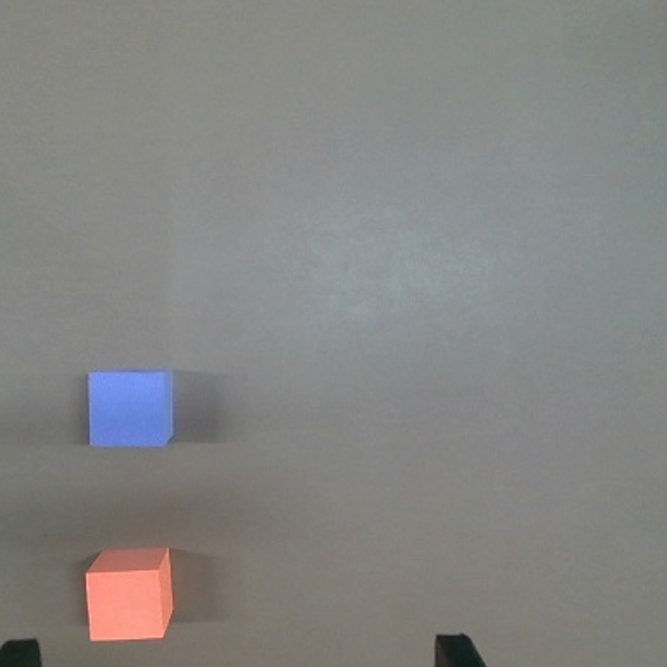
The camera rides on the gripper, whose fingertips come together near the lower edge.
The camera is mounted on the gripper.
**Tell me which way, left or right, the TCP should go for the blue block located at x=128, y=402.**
To line up with the blue block located at x=128, y=402, the gripper must shift left.

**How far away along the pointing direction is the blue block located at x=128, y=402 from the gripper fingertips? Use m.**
The blue block located at x=128, y=402 lies ahead of the gripper tips, along the gripper axis, by 0.372 meters.

